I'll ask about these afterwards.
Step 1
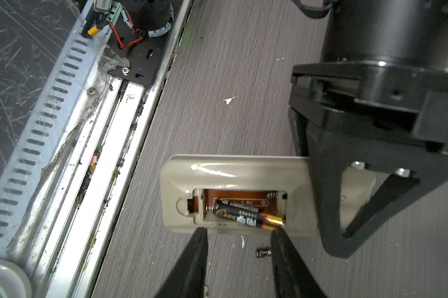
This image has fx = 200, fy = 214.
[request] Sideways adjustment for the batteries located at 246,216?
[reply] 0.2 inches right
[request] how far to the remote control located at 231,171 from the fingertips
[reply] 1.3 inches
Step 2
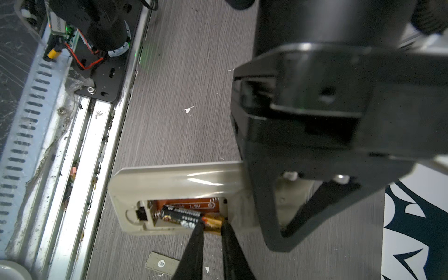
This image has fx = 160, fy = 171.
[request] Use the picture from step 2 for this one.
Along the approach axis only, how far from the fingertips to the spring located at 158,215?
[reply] 0.5 inches
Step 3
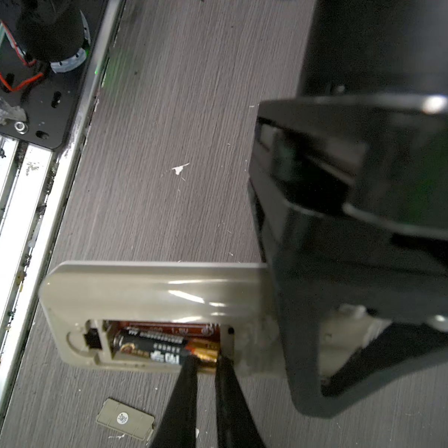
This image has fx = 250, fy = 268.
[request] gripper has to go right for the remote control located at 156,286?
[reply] no
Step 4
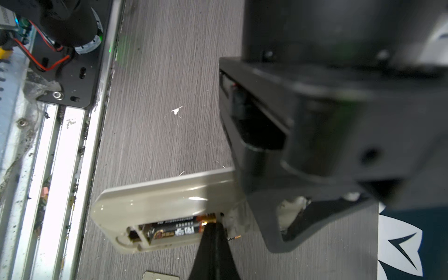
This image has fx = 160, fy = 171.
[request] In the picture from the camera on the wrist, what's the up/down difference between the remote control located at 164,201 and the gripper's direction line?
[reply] 0.9 inches up
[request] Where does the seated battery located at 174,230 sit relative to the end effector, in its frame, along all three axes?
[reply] 0.9 inches left; 0.0 inches up; 0.0 inches forward
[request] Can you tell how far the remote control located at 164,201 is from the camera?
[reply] 3.3 inches
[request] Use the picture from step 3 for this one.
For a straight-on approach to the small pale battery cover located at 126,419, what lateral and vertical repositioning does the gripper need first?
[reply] 3.2 inches left; 7.8 inches down
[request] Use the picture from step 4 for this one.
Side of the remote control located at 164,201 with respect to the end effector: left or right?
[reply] left
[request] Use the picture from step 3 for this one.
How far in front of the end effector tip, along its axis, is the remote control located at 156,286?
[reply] 0.4 inches
